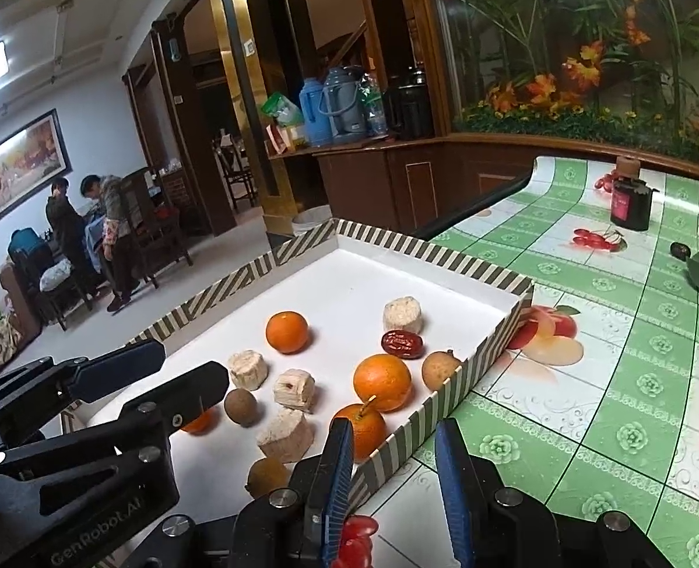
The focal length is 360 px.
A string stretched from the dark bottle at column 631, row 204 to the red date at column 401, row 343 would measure 0.36 m.
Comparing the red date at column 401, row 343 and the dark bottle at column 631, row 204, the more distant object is the dark bottle.
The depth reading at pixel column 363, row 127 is 1.51 m.
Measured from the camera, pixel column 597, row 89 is 0.86 m away.
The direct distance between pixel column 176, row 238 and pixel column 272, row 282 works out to 3.04 m.
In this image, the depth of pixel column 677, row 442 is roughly 0.13 m.
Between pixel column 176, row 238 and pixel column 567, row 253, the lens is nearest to pixel column 567, row 253.
